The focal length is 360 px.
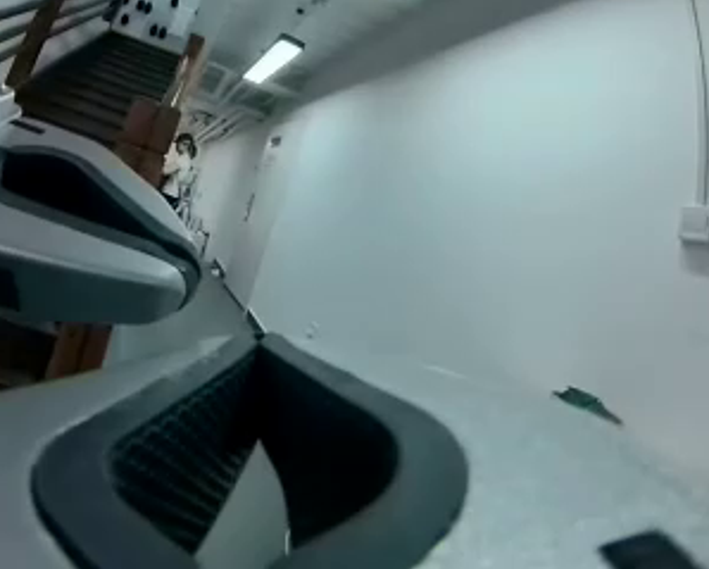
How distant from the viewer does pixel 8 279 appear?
8.2 centimetres

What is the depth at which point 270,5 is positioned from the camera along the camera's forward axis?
7.486ft

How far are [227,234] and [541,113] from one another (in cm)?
430.5

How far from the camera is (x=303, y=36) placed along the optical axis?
2.769 metres

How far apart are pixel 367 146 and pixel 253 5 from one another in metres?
1.628

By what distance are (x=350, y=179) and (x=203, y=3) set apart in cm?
184.4

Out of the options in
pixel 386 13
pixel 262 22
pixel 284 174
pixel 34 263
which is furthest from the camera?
pixel 284 174

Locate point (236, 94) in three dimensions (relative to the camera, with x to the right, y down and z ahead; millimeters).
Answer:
(-1600, -2647, 4355)

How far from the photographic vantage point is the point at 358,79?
8.856 ft

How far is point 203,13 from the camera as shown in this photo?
216.9 centimetres

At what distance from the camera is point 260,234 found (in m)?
3.863

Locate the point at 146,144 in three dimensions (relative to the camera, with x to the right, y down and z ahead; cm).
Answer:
(-63.5, -40.8, 91.4)

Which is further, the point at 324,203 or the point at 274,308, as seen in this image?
the point at 274,308

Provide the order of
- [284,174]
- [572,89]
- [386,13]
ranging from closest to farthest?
[572,89] → [386,13] → [284,174]

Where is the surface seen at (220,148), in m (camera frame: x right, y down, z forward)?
(-1.888, -1.886, 4.597)

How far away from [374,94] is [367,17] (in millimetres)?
629

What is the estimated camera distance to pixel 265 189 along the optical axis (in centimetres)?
408.9

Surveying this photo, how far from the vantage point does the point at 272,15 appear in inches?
95.79

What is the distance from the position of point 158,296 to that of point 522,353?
53.60 inches

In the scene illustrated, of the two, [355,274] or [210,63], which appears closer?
[355,274]

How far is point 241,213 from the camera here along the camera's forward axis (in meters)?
4.695

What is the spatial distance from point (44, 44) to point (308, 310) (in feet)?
11.260

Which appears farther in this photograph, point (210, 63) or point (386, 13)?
point (210, 63)
